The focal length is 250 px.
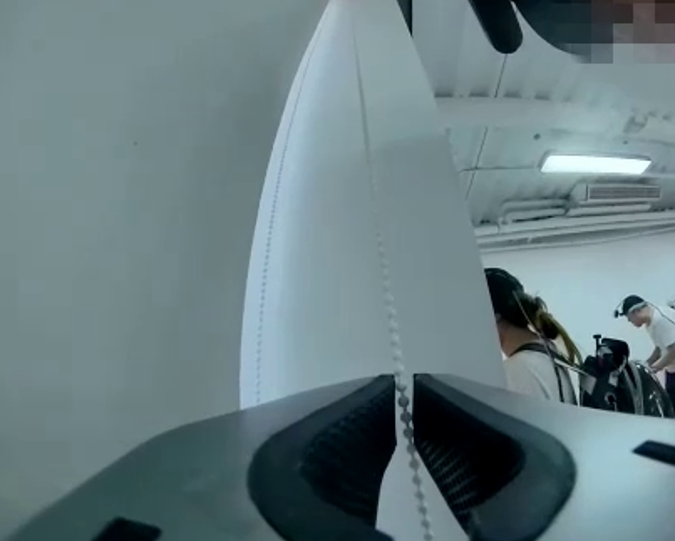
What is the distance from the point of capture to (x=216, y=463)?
2.15 inches

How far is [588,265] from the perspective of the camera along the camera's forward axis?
194.3 cm

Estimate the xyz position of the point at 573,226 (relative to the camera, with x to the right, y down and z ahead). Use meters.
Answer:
(2.329, -0.417, 1.812)

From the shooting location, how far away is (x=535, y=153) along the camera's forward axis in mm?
1456

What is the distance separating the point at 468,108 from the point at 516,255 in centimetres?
175.0

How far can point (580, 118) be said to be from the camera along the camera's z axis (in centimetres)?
101.6

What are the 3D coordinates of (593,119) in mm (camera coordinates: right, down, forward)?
(1730, -1065, 1009)

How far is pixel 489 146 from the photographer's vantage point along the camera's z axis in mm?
1498

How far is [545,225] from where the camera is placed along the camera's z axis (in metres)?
1.873

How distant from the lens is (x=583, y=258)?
1.986 m

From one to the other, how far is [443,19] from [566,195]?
2162 mm

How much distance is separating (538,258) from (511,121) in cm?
168.4

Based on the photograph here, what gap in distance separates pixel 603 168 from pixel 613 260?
1551 millimetres

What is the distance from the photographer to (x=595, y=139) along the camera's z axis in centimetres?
115.6
